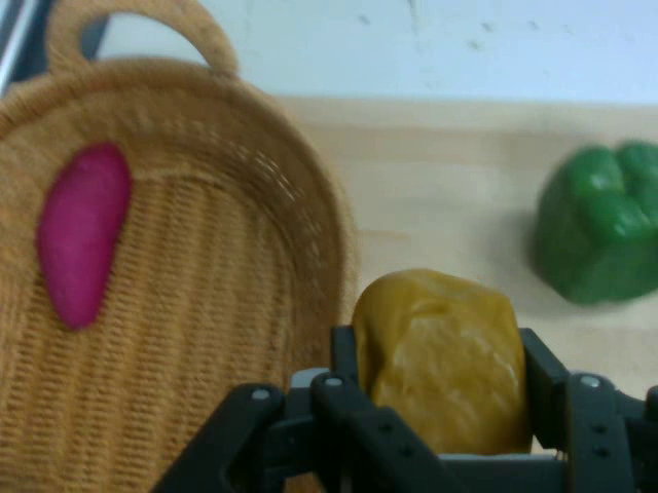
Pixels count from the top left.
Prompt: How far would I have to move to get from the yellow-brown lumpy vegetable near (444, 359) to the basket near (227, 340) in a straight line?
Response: Approx. 24.2 centimeters.

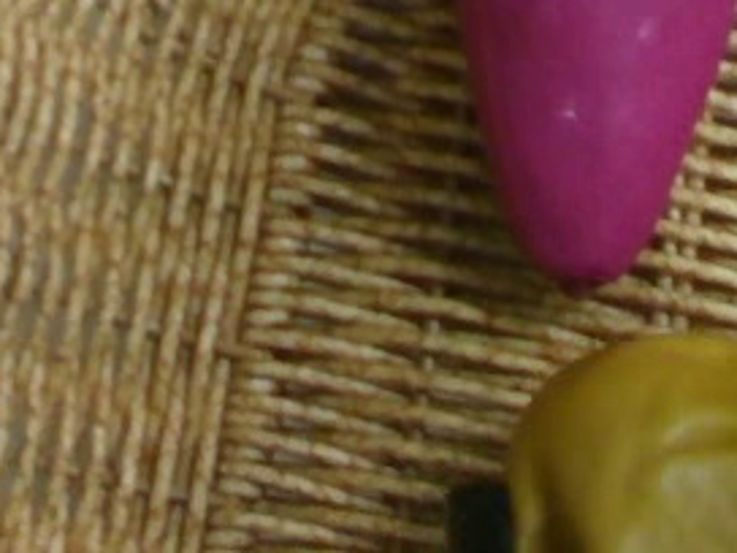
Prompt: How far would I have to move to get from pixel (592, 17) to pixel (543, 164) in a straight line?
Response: Approx. 2.0 centimeters.

